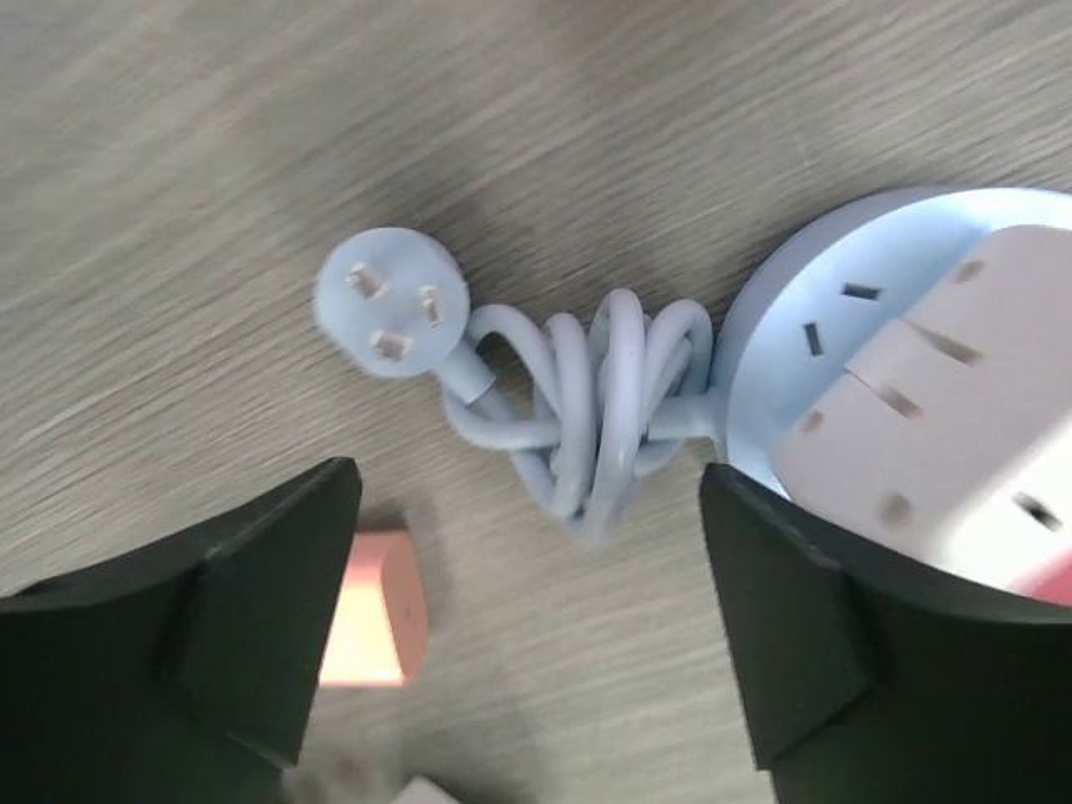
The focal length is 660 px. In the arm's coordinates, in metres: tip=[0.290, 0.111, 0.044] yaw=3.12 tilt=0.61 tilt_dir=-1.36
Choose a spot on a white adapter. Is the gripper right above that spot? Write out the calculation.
White adapter: pixel (935, 448)
Going straight down, the gripper lands at: (537, 454)
Gap right in the image: about 0.069 m
Gap up in the image: about 0.025 m
Image right, in the arm's axes = (cos(yaw), sin(yaw)) = (cos(3.12), sin(3.12)) = (-1.000, 0.022)
Image up, in the arm's axes = (-sin(yaw), cos(yaw)) = (-0.022, -1.000)
Move = gap right * image right + gap up * image up = 0.069 * (-1.000, 0.022) + 0.025 * (-0.022, -1.000) = (-0.070, -0.023) m
Goal = tip + move = (0.290, 0.111) + (-0.070, -0.023) = (0.220, 0.088) m
Distance to move = sqrt((-0.070)^2 + (-0.023)^2) = 0.074 m
Lined up (within 0.02 m)? 0.074 >= 0.02, so no
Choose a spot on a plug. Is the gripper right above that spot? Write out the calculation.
Plug: pixel (392, 292)
Going straight down, the gripper lands at: (537, 454)
Gap right in the image: about -0.035 m
Gap up in the image: about 0.040 m
Image right, in the arm's axes = (cos(yaw), sin(yaw)) = (cos(3.12), sin(3.12)) = (-1.000, 0.022)
Image up, in the arm's axes = (-sin(yaw), cos(yaw)) = (-0.022, -1.000)
Move = gap right * image right + gap up * image up = -0.035 * (-1.000, 0.022) + 0.040 * (-0.022, -1.000) = (0.034, -0.041) m
Goal = tip + move = (0.290, 0.111) + (0.034, -0.041) = (0.324, 0.070) m
Distance to move = sqrt(0.034^2 + (-0.041)^2) = 0.053 m
Lined up (within 0.02 m)? 0.053 >= 0.02, so no
